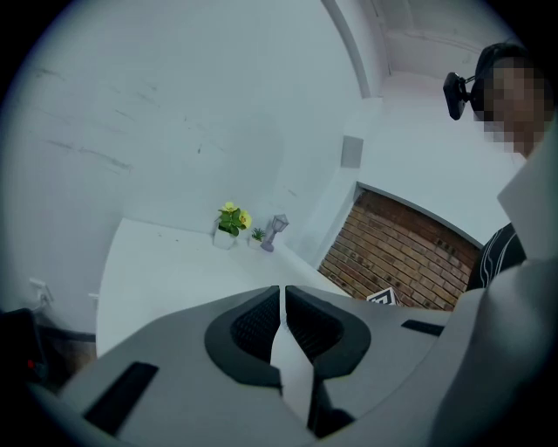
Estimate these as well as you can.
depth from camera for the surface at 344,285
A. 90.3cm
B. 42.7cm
A
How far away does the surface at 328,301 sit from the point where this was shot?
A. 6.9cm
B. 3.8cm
A
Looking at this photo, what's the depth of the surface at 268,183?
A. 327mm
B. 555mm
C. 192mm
B
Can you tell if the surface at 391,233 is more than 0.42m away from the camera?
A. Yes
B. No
A
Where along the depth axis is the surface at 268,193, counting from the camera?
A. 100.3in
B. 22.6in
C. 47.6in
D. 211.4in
B
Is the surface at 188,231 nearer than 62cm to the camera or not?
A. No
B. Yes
B
